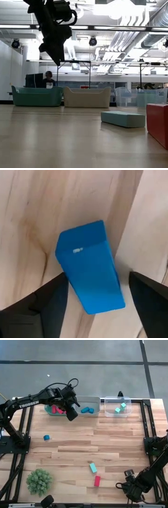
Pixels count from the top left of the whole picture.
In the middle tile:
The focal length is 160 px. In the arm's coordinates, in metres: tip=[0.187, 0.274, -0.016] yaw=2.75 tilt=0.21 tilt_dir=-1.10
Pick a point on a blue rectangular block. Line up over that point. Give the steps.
Blue rectangular block: pixel (91, 276)
Where the gripper would land: (102, 277)
Error right in the picture ≈ -0.005 m
Error up in the picture ≈ 0.010 m
Picture right, in the arm's axes = (cos(yaw), sin(yaw)) = (cos(2.75), sin(2.75)) = (-0.924, 0.382)
Picture up, in the arm's axes = (-sin(yaw), cos(yaw)) = (-0.382, -0.924)
Move = error right · picture right + error up · picture up = -0.005 · (-0.924, 0.382) + 0.010 · (-0.382, -0.924) = (0.001, -0.011) m
Goal = tip + move = (0.187, 0.274) + (0.001, -0.011) = (0.188, 0.263) m
Length of the move = √(0.001² + (-0.011)²) = 0.011 m
Lined up to begin with (within 0.02 m)? 0.011 < 0.02, so yes
